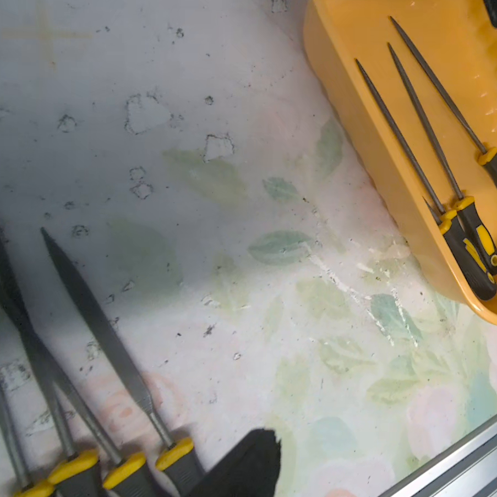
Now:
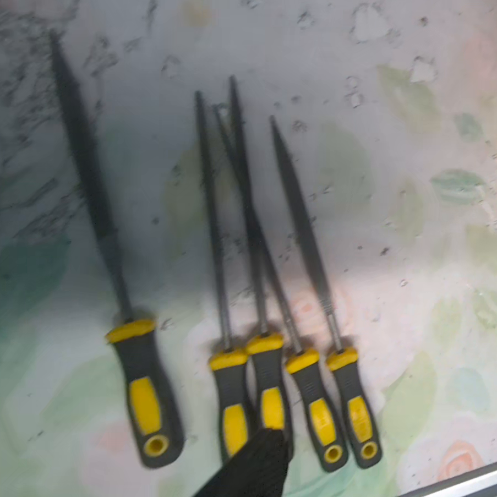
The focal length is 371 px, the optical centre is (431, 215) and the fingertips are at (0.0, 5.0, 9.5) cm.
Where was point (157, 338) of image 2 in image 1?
out of view
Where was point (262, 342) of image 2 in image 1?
[68, 466]
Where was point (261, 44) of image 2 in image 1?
[15, 157]
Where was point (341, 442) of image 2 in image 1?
out of view
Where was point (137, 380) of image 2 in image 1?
out of view
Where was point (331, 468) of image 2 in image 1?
out of view
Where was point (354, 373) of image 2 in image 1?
[192, 463]
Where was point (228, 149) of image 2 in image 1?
out of view
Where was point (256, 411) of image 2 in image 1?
out of view
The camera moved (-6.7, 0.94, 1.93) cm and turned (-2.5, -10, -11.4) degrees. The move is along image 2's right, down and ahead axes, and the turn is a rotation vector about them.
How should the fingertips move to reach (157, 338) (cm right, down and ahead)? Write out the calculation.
In image 1: out of view, so can't triangulate
Estimated depth ≈ 16.8 cm
Right of the camera ≈ -12.4 cm
Down from the camera ≈ 5.2 cm
From the fingertips = (right, down, depth) − fingertips = (-12.4, 5.2, 16.8) − (0.0, 5.0, 9.5) = (-12.4, 0.2, 7.3) cm
If I closed now, would that point be between the fingertips? no
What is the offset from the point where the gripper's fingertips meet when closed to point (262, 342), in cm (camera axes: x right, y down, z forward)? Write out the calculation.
In image 1: (68, 466)
Lens distortion: small
Corrected for the turn = (68, 466) rotated by (2.5, 10, 11.4) degrees = (151, 352)
Parallax in x = 151 − 262 = -111 px
Pixels from centre = 151 − 431 = -280 px
Depth = (focal length × move right − pixels from centre × move ahead) ÷ parallax = (371 × (-6.7) − (-280) × 1.93) ÷ (-111) = (-2485.7 − (-540.4)) ÷ (-111) = -1945.3 ÷ (-111) = 17.5 cm
Right of the camera ≈ -8.0 cm
Down from the camera ≈ 5.6 cm
From the fingertips = (right, down, depth) − fingertips = (-8.0, 5.6, 17.5) − (0.0, 5.0, 9.5) = (-8.0, 0.6, 8.0) cm
If I closed now, would that point be between the fingertips? no
